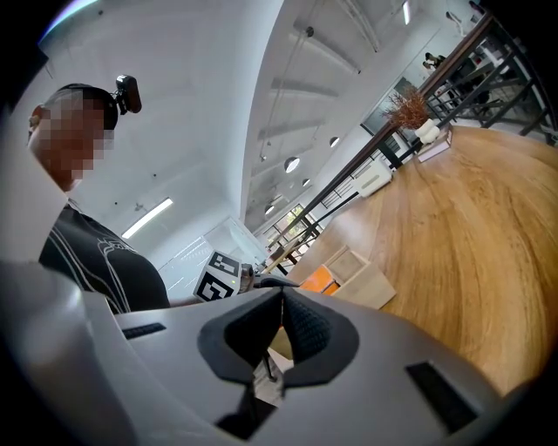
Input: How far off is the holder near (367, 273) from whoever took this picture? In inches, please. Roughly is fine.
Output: Looks like 6 in.
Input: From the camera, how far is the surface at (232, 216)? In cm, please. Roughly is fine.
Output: I'd estimate 375 cm.
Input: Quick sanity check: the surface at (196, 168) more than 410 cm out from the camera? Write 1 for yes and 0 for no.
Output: 0
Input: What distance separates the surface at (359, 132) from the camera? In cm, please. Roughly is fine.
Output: That's 484 cm.
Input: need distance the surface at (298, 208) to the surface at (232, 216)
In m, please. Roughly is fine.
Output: My estimate is 3.70 m.
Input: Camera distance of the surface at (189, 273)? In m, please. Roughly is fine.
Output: The camera is 2.91 m from the surface at (189, 273).
